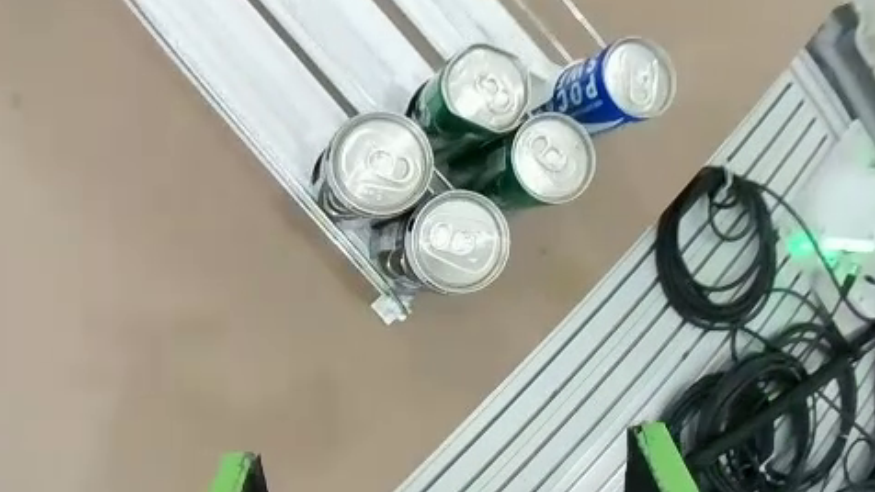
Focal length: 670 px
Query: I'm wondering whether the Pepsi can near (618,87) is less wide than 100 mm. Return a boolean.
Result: true
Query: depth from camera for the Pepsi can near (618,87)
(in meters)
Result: 0.381 m
